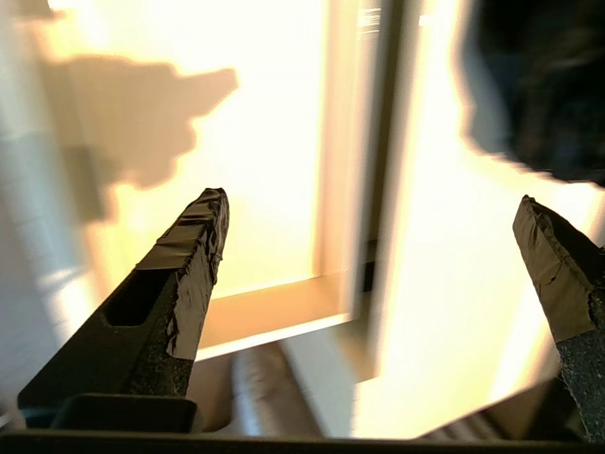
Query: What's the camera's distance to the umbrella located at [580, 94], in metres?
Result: Roughly 0.194 m.
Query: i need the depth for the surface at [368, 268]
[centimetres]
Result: Roughly 31.5 cm.
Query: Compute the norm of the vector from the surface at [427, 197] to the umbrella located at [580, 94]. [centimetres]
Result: Roughly 12.5 cm.
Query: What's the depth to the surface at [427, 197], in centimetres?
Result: Roughly 30.0 cm.
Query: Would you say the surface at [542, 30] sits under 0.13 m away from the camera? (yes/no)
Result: No.
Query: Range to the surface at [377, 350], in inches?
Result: Roughly 14.0 in.
